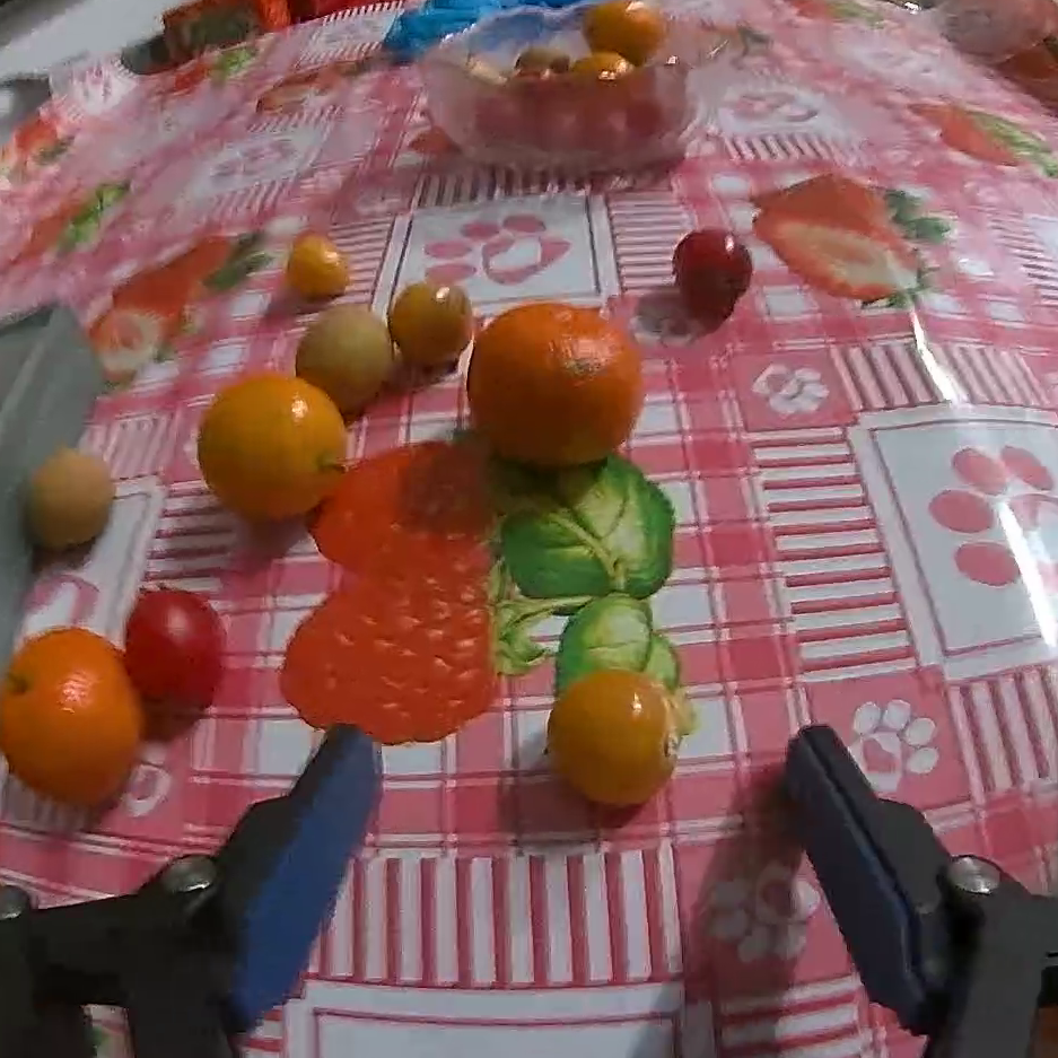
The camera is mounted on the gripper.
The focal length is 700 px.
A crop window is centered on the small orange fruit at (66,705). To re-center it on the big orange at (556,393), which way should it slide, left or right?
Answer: Right
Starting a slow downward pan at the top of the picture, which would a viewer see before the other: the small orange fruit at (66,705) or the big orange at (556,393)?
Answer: The big orange
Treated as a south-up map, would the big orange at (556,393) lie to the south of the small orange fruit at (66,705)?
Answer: Yes
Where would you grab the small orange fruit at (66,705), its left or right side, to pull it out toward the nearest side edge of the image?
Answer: Left
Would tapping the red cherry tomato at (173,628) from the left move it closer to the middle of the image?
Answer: Yes
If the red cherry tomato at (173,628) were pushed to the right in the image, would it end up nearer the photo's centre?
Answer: Yes
